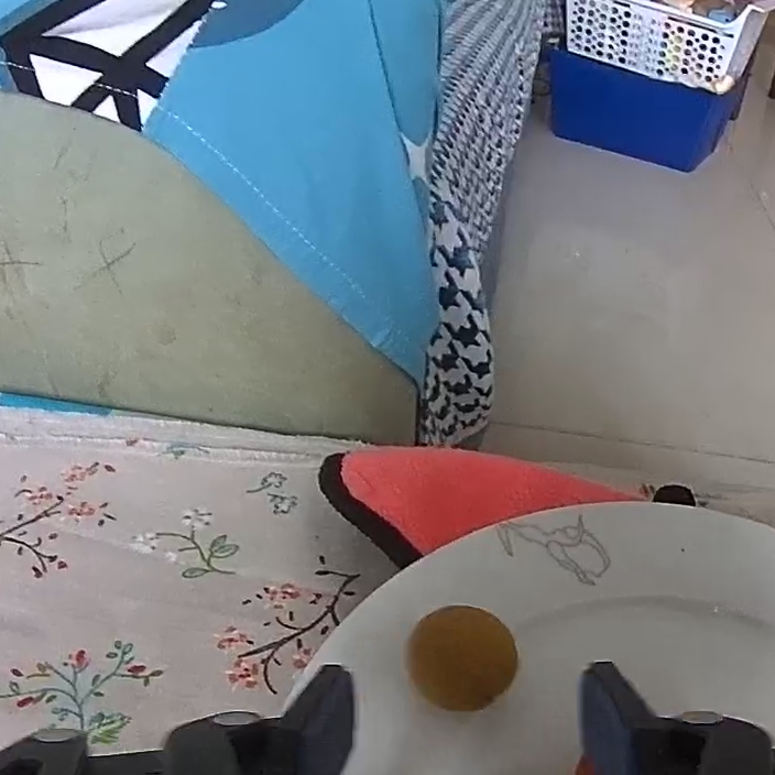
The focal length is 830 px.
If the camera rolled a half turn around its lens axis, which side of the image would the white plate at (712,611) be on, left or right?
left

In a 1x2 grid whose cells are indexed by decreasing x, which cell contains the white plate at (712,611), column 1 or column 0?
column 0

